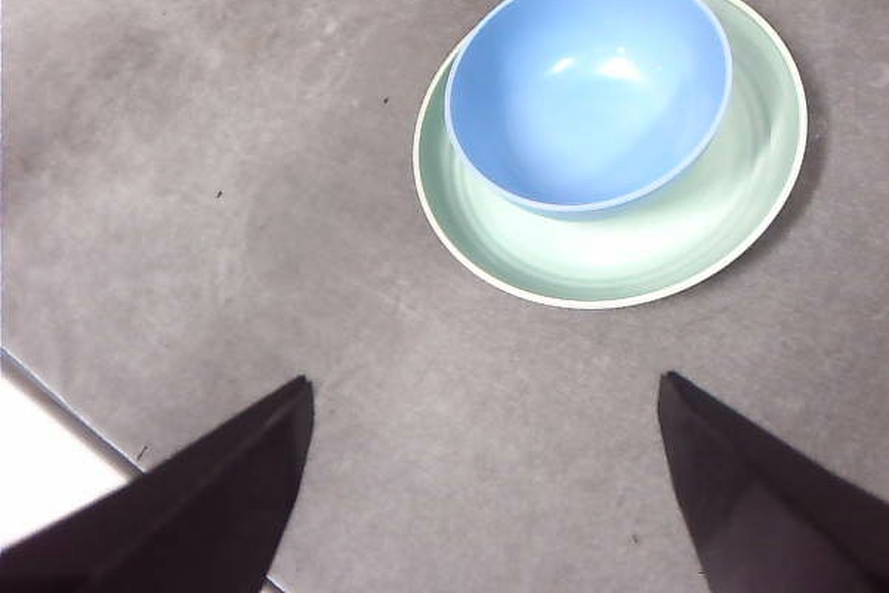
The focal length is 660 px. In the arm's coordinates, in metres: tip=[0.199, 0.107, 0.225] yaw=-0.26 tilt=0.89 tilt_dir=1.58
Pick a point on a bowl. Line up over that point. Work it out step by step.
Bowl: pixel (590, 87)
Where the gripper would land: (624, 506)
Gap right in the picture ≈ 0.001 m
Gap up in the picture ≈ 0.225 m
Picture right, in the arm's axes = (cos(yaw), sin(yaw)) = (cos(-0.26), sin(-0.26)) = (0.966, -0.257)
Picture up, in the arm's axes = (-sin(yaw), cos(yaw)) = (0.257, 0.966)
Move = gap right × picture right + gap up × picture up = 0.001 × (0.966, -0.257) + 0.225 × (0.257, 0.966) = (0.059, 0.217) m
Goal = tip + move = (0.199, 0.107) + (0.059, 0.217) = (0.258, 0.324) m
Length of the move = √(0.059² + 0.217²) = 0.225 m
Lined up to begin with (within 0.02 m)? 0.225 ≥ 0.02, so no
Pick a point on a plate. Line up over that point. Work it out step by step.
Plate: pixel (592, 259)
Where the gripper would land: (624, 506)
Gap right in the picture ≈ -0.005 m
Gap up in the picture ≈ 0.117 m
Picture right, in the arm's axes = (cos(yaw), sin(yaw)) = (cos(-0.26), sin(-0.26)) = (0.966, -0.257)
Picture up, in the arm's axes = (-sin(yaw), cos(yaw)) = (0.257, 0.966)
Move = gap right × picture right + gap up × picture up = -0.005 × (0.966, -0.257) + 0.117 × (0.257, 0.966) = (0.025, 0.114) m
Goal = tip + move = (0.199, 0.107) + (0.025, 0.114) = (0.224, 0.221) m
Length of the move = √(0.025² + 0.114²) = 0.117 m
Lined up to begin with (within 0.02 m)? 0.117 ≥ 0.02, so no
